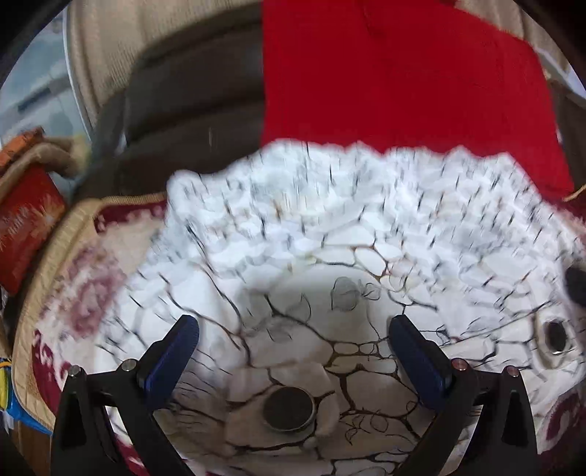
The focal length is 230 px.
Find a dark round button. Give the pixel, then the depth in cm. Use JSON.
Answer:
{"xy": [289, 406], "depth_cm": 8.2}

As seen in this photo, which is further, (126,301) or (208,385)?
(126,301)

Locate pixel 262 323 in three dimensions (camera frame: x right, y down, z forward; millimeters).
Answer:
(-16, 42, 125)

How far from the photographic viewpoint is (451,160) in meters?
0.22

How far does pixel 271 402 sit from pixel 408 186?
232 millimetres

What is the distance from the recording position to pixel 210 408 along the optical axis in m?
0.09

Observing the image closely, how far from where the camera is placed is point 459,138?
0.31m

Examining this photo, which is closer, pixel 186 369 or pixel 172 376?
pixel 172 376

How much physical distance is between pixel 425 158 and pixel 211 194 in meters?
0.28

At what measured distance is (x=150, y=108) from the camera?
1.435 feet

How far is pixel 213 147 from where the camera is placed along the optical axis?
39.6 cm

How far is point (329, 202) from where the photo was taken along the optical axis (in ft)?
0.65

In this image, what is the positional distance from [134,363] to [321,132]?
1.331 feet

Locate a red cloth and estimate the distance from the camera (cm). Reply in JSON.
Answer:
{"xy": [403, 73], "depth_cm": 30.7}

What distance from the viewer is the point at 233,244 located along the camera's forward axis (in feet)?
0.58

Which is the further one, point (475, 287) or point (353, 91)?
point (353, 91)

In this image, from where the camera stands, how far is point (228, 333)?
0.12 meters

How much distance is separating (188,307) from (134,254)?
226mm

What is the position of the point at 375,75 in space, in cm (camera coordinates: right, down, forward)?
(16.7, -34.8, 32.0)
